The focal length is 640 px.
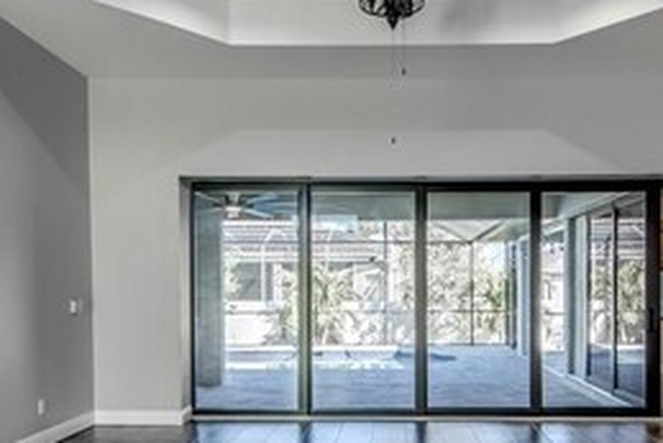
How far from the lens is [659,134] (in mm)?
6014

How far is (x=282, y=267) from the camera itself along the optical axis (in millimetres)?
6721

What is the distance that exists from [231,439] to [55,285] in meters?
2.01

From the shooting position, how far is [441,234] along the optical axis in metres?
6.67

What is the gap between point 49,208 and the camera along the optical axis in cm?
561

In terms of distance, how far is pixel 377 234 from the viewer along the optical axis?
22.2ft

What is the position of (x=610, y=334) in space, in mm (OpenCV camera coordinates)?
(3279, 1345, 7201)

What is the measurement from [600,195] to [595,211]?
49 centimetres

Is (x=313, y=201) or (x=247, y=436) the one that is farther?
(x=313, y=201)

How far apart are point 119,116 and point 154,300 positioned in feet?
5.88

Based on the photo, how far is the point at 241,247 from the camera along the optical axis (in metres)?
6.93

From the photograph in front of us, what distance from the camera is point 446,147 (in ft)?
20.5

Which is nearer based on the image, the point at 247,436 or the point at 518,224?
the point at 247,436

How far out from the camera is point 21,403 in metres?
4.98

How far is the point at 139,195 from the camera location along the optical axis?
6.38 m

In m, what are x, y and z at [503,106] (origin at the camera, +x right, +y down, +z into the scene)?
(1.65, -1.05, 6.22)

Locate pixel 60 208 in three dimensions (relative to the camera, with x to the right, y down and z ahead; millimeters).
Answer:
(-2344, -62, 5773)

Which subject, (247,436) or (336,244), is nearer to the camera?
(247,436)

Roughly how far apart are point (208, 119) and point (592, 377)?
539cm

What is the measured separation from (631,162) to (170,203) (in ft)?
14.5

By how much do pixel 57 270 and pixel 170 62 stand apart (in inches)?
81.2
